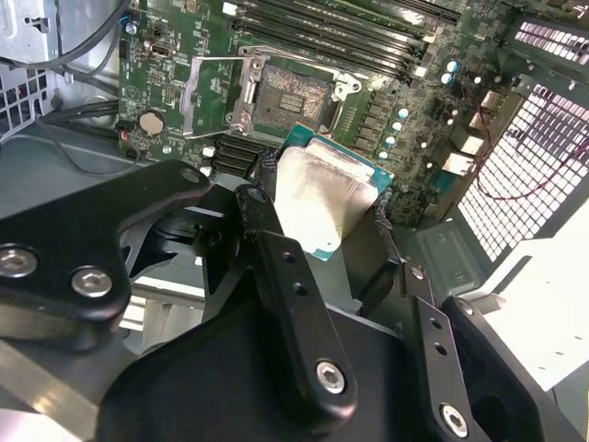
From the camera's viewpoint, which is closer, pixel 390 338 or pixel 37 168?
pixel 390 338

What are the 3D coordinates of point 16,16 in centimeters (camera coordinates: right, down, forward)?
(-15.4, -11.4, 20.2)

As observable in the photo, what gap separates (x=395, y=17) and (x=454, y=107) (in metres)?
0.09

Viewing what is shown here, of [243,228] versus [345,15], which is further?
[345,15]

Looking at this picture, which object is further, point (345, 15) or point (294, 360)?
point (345, 15)

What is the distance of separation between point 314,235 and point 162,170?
7.3cm

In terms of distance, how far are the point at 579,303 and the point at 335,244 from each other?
47.4 centimetres

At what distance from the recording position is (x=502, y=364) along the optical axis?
9.3 cm

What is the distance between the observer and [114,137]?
0.34 m

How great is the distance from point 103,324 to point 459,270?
26.6 centimetres

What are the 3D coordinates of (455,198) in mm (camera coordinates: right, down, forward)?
(145, -19, 325)

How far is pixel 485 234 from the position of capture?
277mm

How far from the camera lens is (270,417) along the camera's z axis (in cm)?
5.9

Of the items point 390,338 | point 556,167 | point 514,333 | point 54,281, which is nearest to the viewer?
point 54,281

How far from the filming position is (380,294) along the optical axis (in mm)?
116

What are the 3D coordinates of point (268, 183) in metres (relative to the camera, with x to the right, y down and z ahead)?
(-0.009, -0.012, 0.128)

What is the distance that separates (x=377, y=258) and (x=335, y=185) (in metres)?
0.03

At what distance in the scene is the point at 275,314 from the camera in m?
0.07

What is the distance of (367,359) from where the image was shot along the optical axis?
3.06 inches

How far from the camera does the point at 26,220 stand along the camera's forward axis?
6.7 cm

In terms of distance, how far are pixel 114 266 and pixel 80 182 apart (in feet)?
0.89

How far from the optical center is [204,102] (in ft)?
1.02

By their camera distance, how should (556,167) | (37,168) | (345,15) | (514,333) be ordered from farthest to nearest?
(514,333) > (37,168) > (345,15) > (556,167)
